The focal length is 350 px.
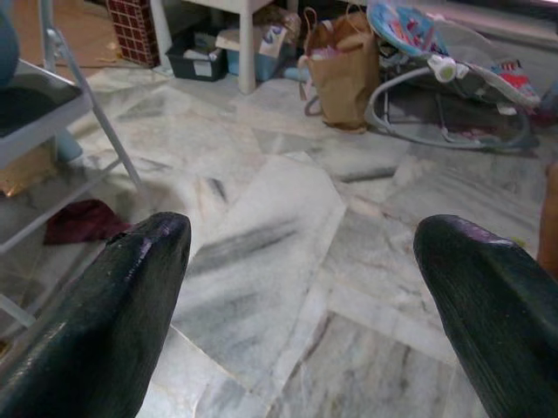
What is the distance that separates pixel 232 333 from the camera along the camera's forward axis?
79.7 cm

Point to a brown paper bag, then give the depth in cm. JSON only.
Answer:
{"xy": [344, 65], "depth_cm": 112.3}

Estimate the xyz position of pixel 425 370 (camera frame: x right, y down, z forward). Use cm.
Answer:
(31.8, 35.9, 76.1)

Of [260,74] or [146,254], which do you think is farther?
[260,74]

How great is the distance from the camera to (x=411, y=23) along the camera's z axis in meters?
1.300

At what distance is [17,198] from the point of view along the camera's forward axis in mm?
1033

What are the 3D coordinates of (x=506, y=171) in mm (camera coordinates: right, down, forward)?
(768, -114, 1189)

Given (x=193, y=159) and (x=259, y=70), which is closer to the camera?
(x=193, y=159)

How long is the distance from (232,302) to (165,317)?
0.795 meters

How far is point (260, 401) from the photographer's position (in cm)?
71.3

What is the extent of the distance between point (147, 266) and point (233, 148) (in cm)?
117.1

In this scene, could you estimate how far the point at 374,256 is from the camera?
944mm

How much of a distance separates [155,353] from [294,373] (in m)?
0.749

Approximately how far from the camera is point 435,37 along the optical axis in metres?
1.323

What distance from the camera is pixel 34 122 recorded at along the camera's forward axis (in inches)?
26.00

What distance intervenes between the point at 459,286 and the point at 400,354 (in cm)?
80.3

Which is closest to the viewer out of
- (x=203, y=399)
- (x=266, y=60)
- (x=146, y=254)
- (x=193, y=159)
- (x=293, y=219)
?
(x=146, y=254)

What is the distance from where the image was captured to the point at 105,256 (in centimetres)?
7.1
